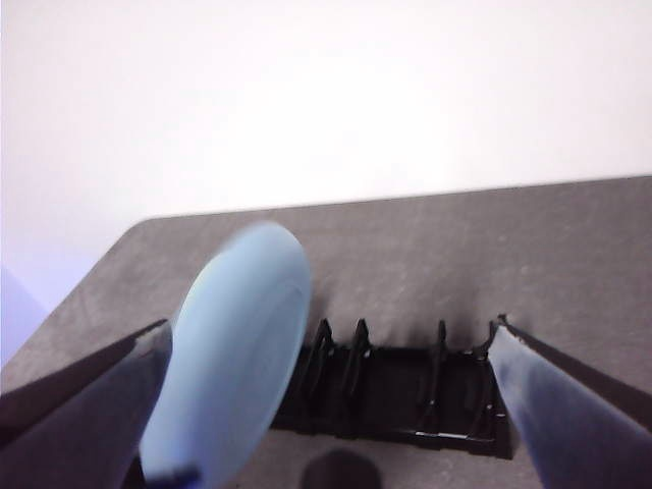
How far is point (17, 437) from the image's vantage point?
72 mm

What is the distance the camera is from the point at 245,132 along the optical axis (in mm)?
872

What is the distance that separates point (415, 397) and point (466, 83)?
470 millimetres

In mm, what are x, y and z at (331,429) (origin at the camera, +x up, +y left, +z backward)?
(-212, 3, -524)

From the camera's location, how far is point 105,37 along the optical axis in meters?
0.821

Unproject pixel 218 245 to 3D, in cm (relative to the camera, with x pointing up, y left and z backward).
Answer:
(-0.4, 23.0, -91.1)

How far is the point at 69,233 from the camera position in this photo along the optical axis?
3.946 feet

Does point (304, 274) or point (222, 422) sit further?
point (304, 274)

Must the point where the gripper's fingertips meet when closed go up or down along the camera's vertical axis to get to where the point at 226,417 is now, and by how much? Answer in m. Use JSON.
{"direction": "down", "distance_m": 0.086}

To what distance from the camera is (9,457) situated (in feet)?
0.232

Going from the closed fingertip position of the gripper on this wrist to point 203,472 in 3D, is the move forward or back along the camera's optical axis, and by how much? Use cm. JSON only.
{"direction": "forward", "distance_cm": 15.2}

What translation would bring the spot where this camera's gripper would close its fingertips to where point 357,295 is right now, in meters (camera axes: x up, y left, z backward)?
(-0.054, -0.034, -0.558)

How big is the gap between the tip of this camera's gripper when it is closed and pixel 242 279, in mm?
214

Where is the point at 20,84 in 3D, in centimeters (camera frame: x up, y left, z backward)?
(32.4, 63.8, -93.5)

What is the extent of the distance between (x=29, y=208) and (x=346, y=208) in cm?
85.7

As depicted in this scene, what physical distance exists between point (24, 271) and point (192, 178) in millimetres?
766

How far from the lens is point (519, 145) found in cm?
74.1

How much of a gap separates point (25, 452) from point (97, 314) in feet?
2.853

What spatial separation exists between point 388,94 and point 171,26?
38.3 cm

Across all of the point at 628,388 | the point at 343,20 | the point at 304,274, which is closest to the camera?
the point at 628,388

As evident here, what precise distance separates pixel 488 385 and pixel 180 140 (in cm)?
74.0

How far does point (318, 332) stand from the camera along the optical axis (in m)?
0.571

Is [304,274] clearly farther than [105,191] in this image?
No

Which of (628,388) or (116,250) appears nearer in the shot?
(628,388)

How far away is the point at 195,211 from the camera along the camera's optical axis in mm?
1038

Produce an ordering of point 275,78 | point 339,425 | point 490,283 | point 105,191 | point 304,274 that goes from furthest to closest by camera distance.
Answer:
point 105,191
point 275,78
point 490,283
point 339,425
point 304,274

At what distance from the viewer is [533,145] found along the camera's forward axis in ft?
2.410
